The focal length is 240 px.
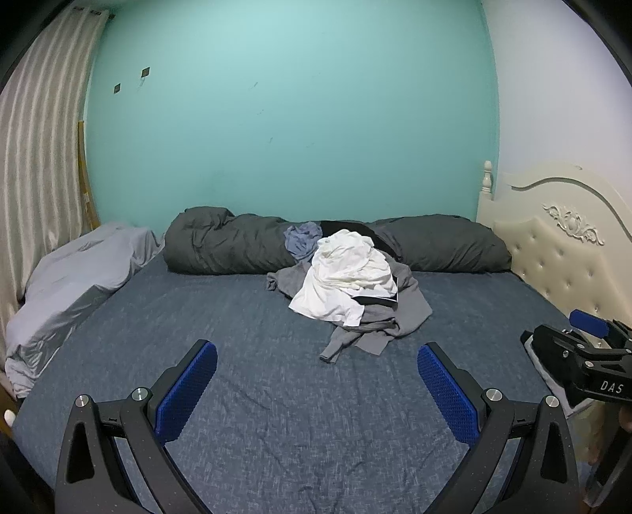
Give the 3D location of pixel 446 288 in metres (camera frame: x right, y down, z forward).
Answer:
(0.567, 0.095, 0.943)

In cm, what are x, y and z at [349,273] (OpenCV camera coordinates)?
(11.6, 2.3, 84.6)

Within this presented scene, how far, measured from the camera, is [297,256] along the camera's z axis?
98.4 centimetres

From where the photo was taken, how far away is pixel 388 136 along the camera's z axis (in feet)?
3.567

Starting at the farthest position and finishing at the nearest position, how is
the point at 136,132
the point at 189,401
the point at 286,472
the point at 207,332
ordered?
the point at 136,132 → the point at 207,332 → the point at 286,472 → the point at 189,401

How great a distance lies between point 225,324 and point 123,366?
385 mm

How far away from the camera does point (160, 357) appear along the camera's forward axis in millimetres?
582

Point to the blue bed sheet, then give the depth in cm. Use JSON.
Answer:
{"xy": [236, 395], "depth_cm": 51.4}

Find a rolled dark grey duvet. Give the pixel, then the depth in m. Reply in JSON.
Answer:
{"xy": [236, 245], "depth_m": 0.994}

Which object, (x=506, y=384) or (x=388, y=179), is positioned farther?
(x=388, y=179)

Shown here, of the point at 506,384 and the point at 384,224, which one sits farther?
the point at 384,224

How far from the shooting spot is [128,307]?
0.758 metres

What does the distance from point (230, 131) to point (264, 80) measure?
0.320 meters

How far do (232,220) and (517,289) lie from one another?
1458 mm

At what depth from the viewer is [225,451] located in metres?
0.376

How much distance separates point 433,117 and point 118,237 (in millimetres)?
1859

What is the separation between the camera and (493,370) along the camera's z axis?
0.526m

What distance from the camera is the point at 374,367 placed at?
611 millimetres

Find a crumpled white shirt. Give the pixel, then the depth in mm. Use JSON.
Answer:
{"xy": [347, 273], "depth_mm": 848}

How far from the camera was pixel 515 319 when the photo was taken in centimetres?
70.5
